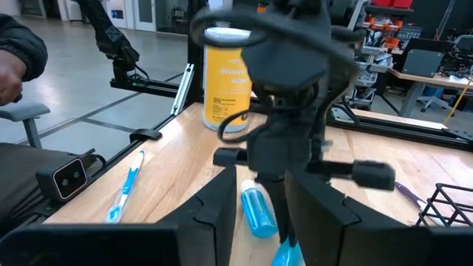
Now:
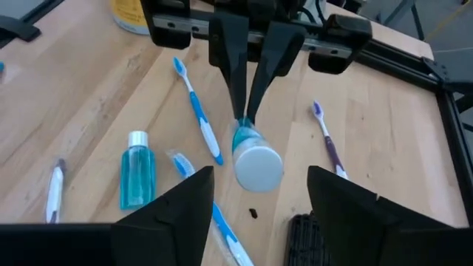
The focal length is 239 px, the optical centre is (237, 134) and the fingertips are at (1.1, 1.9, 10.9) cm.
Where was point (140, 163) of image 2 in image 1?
[258, 200]
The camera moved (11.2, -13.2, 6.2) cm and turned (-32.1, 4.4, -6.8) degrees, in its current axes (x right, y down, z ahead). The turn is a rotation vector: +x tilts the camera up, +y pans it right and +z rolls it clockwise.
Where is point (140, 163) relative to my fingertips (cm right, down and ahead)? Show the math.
In image 1: (258, 200)
Lens distortion: small
Corrected for the turn = (258, 200) rotated by (32.1, -4.4, 6.8) degrees = (239, 64)
Shift in x = 239 - 140 = 99 px
Pixels from centre = 239 - 237 = 2 px
Depth = (focal length × move right - pixels from centre × move ahead) / shift = (239 × 11.2 - 2 × 6.2) / 99 = (2676.8 - 12.4) / 99 = 2664.4 / 99 = 26.9 cm
Right of the camera = (x - centre x) × depth / focal length = (140 - 237) × 26.9 / 239 = -10.9 cm
Down from the camera = (y - centre y) × depth / focal length = (163 - 134) × 26.9 / 239 = 3.3 cm
Offset = (right, down, depth) - fingertips = (-10.9, 3.3, 26.9) - (1.1, 1.9, 10.9) = (-12.0, 1.4, 16.0) cm
Is that point where the fingertips would close? no
